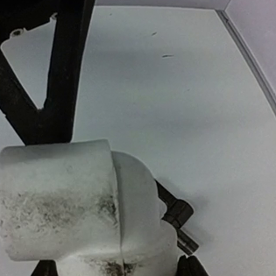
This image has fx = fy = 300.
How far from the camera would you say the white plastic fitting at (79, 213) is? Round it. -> 7 cm
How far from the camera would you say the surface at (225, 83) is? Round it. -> 57 cm
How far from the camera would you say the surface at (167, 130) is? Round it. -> 48 cm
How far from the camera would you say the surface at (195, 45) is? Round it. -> 60 cm
